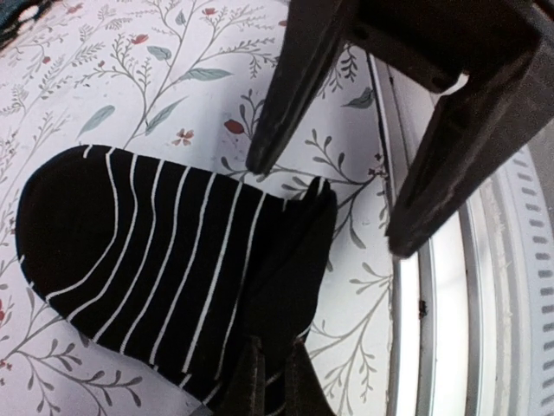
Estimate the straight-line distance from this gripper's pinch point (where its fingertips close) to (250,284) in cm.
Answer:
2.6

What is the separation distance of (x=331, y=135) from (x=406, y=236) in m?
0.082

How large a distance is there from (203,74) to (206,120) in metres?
0.036

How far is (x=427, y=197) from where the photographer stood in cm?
7.3

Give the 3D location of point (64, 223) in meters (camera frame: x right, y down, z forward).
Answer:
(-0.090, 0.008, 0.105)

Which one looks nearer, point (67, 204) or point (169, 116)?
point (67, 204)

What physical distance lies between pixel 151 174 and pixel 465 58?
0.132m

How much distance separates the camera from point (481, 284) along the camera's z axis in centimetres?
12.0

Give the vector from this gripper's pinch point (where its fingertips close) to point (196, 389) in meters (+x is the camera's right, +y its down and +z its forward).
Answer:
(-0.028, 0.013, -0.006)

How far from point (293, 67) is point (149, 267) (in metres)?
0.087

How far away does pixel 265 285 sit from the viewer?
9.4 cm

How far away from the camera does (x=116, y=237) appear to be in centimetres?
10.9

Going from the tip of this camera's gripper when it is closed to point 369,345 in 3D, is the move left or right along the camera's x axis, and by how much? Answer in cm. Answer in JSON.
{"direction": "right", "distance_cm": 3.8}

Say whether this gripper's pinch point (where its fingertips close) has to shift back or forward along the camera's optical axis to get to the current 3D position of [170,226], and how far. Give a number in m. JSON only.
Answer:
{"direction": "forward", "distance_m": 0.017}

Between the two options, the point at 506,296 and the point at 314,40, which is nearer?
the point at 314,40

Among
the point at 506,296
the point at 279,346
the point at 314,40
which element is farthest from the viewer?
the point at 506,296

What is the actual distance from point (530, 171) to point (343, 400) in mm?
190

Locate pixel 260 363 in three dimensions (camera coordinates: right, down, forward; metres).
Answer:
(-0.004, 0.047, 0.079)

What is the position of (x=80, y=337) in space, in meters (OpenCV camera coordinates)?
(-0.081, 0.055, 0.096)

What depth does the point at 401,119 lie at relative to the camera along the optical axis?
6.13 inches

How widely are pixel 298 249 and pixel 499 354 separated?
120 mm

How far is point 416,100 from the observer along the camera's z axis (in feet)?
0.539

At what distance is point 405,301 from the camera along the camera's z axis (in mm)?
115

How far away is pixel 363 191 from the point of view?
0.134 m

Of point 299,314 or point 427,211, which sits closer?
point 427,211

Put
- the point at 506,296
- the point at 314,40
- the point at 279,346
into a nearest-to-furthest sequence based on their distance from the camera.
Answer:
the point at 314,40 → the point at 279,346 → the point at 506,296

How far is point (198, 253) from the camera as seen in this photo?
0.351 ft
